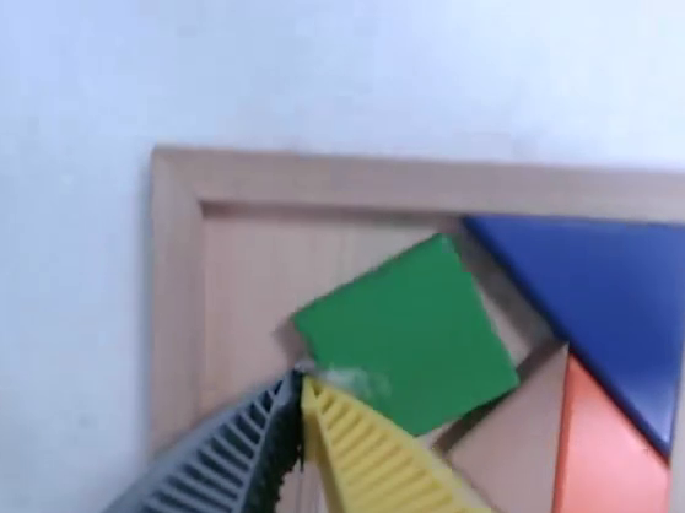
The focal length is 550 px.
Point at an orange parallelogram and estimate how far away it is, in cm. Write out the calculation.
Location: (610, 478)
Opposite edges: (556, 469), (670, 481)
Span in pixels = √((670 − 556)² + (481 − 469)²) = 115 px
Real span ≈ 2.5 cm
Depth = focal length × real span / span in pixels = 550 × 2.5 / 115 = 12.0 cm
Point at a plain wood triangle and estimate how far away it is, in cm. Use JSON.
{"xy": [512, 427], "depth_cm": 11.5}
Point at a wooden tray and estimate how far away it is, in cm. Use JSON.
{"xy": [176, 293], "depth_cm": 11.3}
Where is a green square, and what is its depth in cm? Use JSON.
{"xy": [408, 333], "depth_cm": 11.4}
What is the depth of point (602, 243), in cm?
11.1
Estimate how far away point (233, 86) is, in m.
0.11
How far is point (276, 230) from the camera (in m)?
0.12
